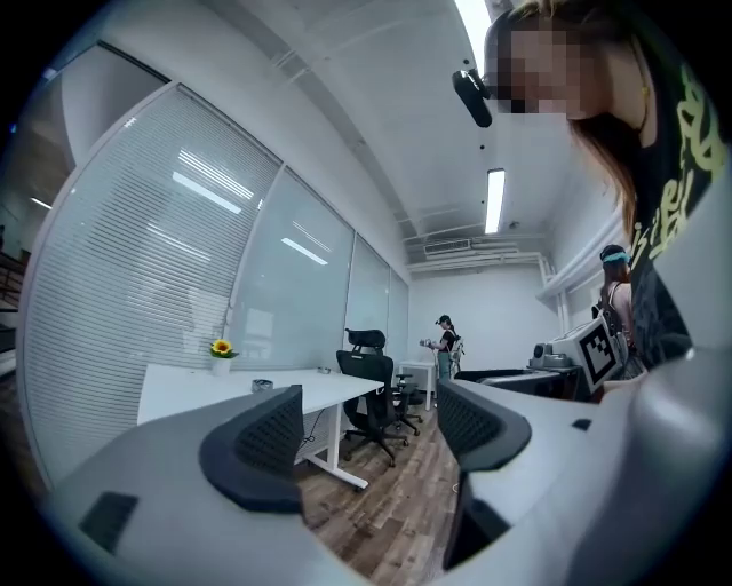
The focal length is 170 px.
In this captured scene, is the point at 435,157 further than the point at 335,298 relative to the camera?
Yes

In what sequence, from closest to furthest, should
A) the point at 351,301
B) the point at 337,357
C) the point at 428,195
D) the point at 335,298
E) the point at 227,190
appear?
the point at 227,190, the point at 337,357, the point at 335,298, the point at 351,301, the point at 428,195

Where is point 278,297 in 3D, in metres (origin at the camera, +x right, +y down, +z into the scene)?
(-0.627, 0.008, 1.123)

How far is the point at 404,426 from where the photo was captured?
5.884ft

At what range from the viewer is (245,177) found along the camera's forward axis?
2.900 ft

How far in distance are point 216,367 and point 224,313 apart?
1.042 ft

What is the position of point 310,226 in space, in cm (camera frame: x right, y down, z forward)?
(-50.9, -61.7, 141.4)

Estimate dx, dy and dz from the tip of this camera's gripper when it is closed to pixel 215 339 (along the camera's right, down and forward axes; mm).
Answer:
(-836, 183, 628)

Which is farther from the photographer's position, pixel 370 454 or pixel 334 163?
pixel 334 163

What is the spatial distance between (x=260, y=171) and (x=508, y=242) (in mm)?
3836

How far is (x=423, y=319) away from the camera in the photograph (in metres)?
3.526

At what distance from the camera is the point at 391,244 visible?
3021 millimetres

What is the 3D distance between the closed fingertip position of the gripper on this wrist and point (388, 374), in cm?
118.2

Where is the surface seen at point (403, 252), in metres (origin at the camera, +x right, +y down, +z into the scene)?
(0.747, -0.930, 3.570)

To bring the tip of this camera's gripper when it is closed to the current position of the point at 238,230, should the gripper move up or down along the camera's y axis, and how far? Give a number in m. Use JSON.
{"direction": "up", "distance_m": 0.458}

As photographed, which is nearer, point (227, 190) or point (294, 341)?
point (227, 190)

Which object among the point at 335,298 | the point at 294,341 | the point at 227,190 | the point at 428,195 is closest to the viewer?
the point at 227,190

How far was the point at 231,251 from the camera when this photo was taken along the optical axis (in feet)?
2.779

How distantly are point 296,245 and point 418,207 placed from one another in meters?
2.443

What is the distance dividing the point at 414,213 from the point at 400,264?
101.6cm

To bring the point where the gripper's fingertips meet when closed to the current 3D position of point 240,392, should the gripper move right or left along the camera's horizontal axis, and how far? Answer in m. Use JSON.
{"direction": "left", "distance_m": 0.513}

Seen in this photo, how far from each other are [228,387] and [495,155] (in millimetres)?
3220

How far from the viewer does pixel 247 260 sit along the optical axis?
93.6cm

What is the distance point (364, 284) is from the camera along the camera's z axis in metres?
2.124

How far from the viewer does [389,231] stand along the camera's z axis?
9.744 ft

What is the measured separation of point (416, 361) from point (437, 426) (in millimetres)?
1590

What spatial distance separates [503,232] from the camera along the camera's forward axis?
2670 mm
